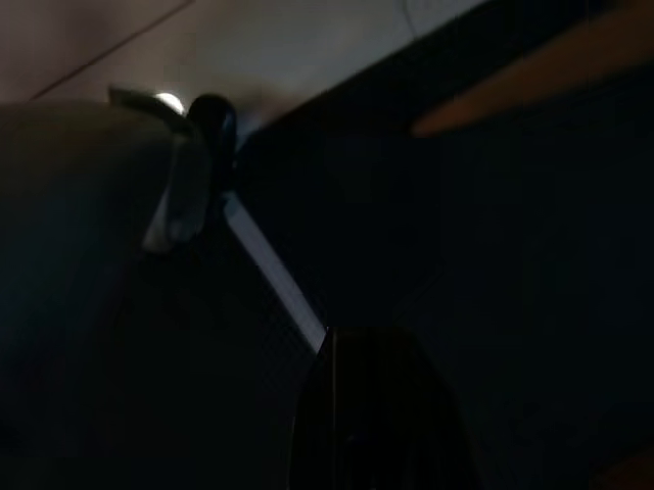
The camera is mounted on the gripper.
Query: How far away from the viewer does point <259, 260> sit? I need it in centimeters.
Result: about 63.5 cm
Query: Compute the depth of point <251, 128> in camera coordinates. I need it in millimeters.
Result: about 598 mm
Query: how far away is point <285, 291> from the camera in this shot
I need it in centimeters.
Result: about 64.6 cm
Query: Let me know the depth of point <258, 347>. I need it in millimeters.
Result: about 652 mm
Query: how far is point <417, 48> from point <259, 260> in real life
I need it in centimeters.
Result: about 38.8 cm
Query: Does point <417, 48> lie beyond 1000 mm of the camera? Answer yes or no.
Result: no
